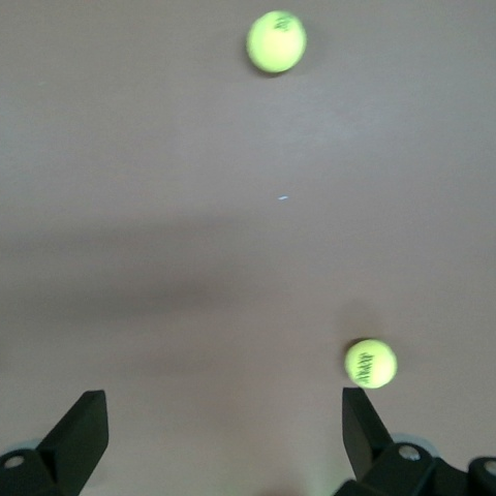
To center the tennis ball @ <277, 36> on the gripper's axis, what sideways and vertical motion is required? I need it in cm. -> 4.5 cm to the right, 27.5 cm up
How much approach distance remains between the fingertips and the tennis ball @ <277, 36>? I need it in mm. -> 343 mm
